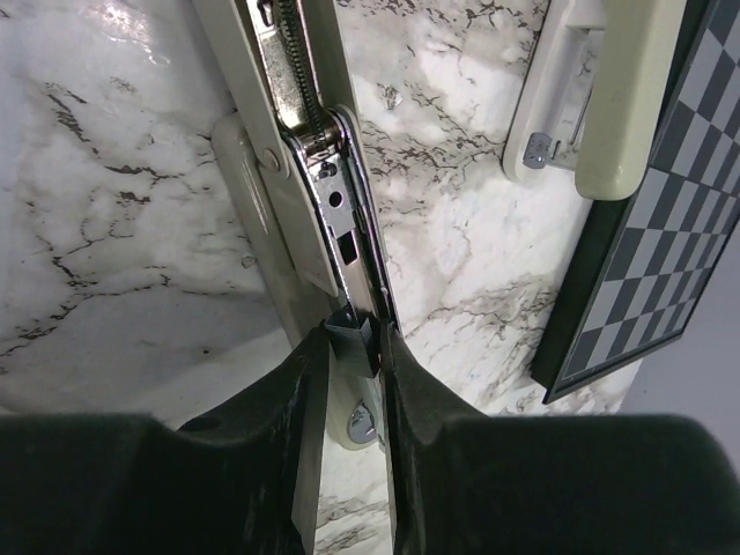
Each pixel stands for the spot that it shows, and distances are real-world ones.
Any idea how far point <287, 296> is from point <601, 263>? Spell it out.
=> Twenty-one centimetres.
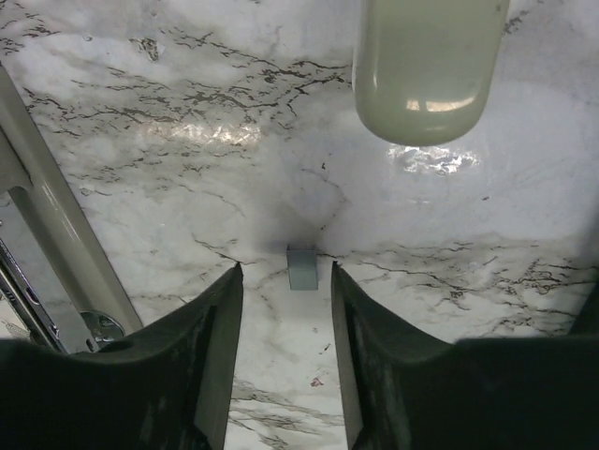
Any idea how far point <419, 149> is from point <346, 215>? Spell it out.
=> Four centimetres.
